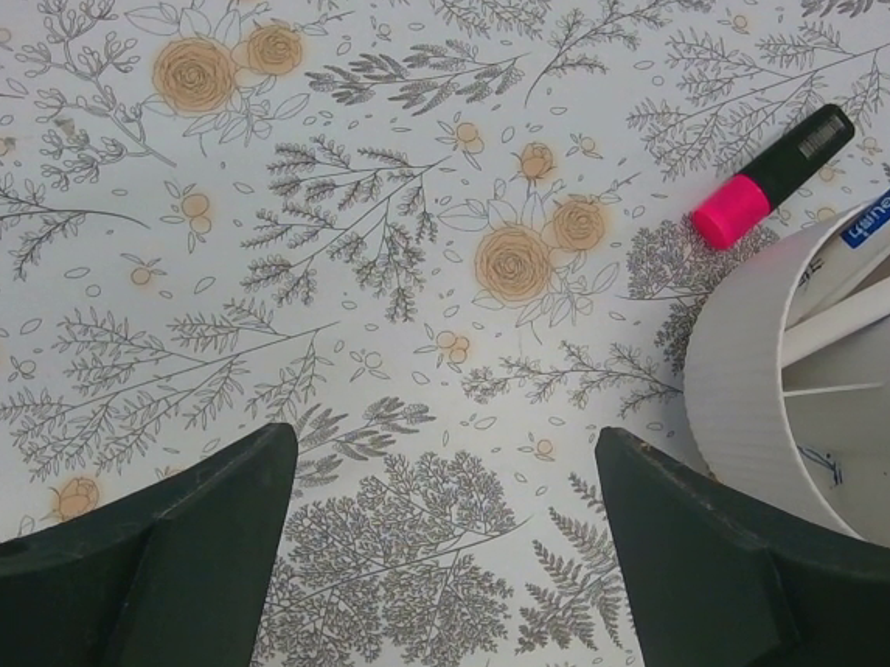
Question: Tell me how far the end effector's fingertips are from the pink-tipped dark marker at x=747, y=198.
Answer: The pink-tipped dark marker at x=747, y=198 lies roughly 0.242 m from the fingertips.

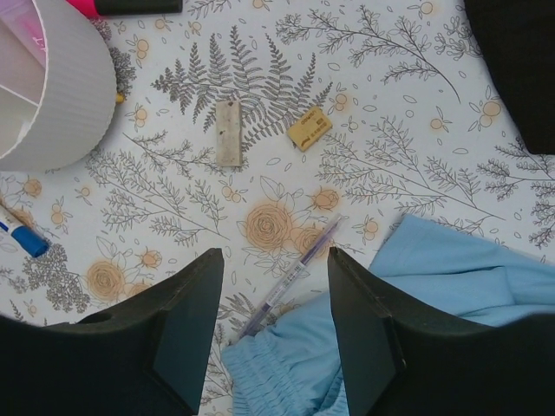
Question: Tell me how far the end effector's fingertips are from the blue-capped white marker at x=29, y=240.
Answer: The blue-capped white marker at x=29, y=240 lies roughly 0.296 m from the fingertips.

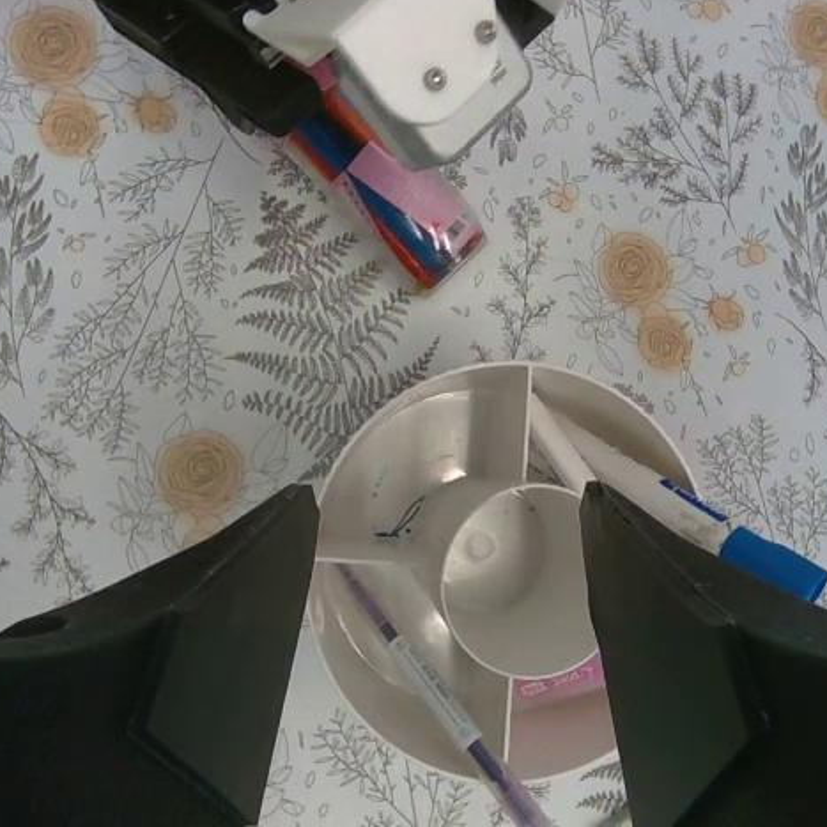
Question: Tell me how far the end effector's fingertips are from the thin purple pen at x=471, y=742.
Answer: The thin purple pen at x=471, y=742 lies roughly 0.132 m from the fingertips.

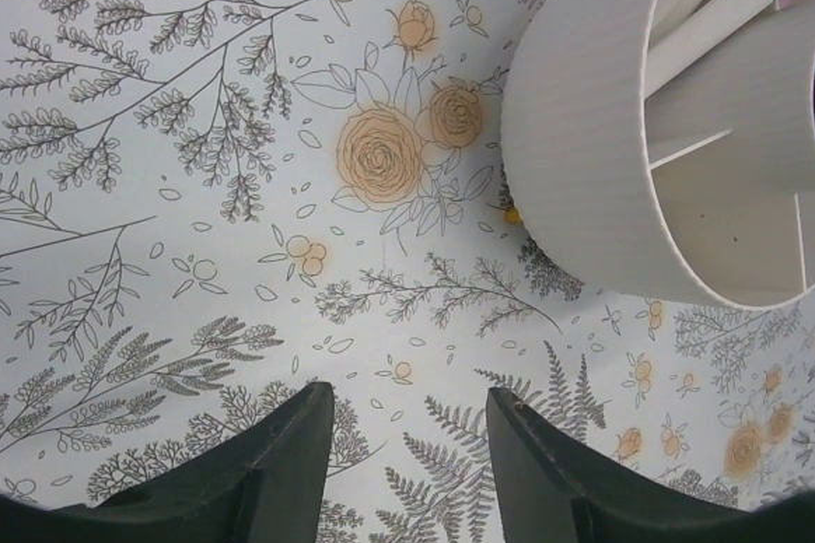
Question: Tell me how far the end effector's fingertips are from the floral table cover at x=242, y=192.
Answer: The floral table cover at x=242, y=192 lies roughly 0.110 m from the fingertips.

